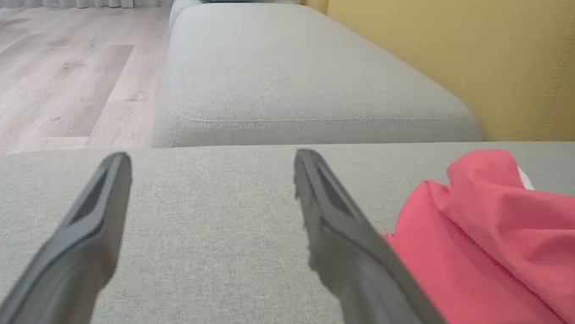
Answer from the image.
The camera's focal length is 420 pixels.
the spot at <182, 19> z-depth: 134.9 cm
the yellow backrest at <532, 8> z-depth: 70.3 cm
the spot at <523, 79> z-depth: 73.6 cm
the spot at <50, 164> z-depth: 43.5 cm
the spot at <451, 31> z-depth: 90.0 cm
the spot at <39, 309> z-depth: 5.9 cm
